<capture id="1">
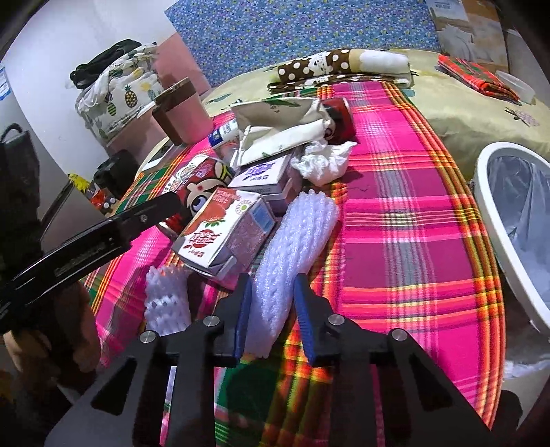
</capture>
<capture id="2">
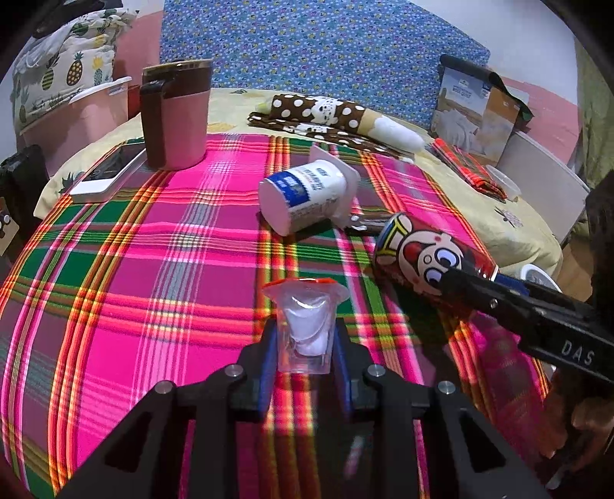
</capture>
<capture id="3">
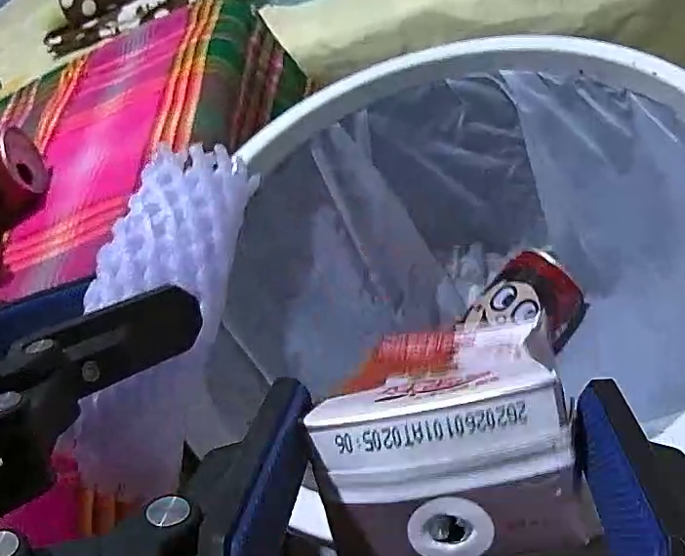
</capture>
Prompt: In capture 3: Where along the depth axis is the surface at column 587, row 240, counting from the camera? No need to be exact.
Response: 30 cm

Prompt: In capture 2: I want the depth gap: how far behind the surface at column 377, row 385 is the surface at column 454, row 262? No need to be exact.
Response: 6 cm

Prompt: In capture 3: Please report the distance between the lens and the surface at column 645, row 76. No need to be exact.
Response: 23 cm

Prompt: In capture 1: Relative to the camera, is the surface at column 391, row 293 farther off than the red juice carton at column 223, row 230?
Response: no

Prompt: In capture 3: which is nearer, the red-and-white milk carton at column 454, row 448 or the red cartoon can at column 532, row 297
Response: the red-and-white milk carton

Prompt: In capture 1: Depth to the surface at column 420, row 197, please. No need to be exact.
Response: 14 cm

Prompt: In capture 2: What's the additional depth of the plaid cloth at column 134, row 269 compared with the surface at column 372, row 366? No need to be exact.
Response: 6 cm

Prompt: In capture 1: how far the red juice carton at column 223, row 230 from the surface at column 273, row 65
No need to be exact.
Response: 137 cm

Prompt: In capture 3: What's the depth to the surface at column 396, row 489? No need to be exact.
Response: 11 cm

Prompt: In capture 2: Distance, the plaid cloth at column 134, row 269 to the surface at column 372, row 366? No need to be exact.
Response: 17 cm

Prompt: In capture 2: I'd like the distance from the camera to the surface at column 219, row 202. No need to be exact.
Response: 21 cm

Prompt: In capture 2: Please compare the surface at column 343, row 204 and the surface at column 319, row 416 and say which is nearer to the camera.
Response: the surface at column 319, row 416

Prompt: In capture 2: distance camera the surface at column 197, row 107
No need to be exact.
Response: 20 cm

